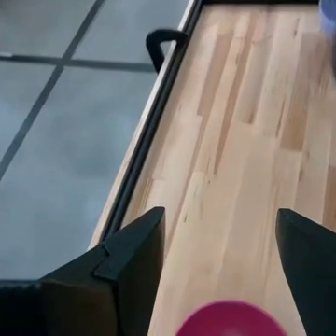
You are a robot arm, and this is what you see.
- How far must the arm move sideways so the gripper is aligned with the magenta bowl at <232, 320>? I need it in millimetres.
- Looks like 31mm to the right.
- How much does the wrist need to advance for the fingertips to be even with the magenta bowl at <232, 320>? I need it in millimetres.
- Still 190mm.
